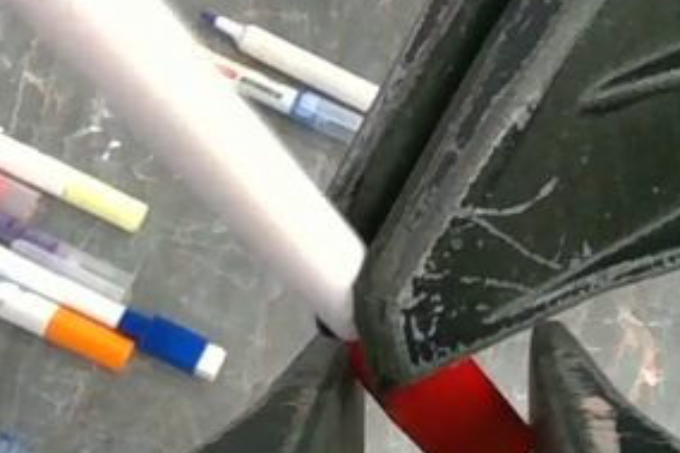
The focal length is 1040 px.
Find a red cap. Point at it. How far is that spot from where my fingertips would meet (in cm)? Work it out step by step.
Where the fingertips would meet: at (443, 346), depth ≈ 14.9 cm
Red cap: at (451, 411), depth ≈ 12.6 cm
Forward = object depth - fingertip depth = 12.6 - 14.9 = -2.3 cm
Right of the fingertips ≈ 0.1 cm
Down from the fingertips ≈ 0.5 cm
Straight-line distance = √(forward² + right² + down²) = √((-2.3)² + 0.1² + 0.5²) = 2.4 cm
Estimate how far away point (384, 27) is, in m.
0.472
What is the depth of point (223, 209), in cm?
9.9
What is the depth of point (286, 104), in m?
0.438
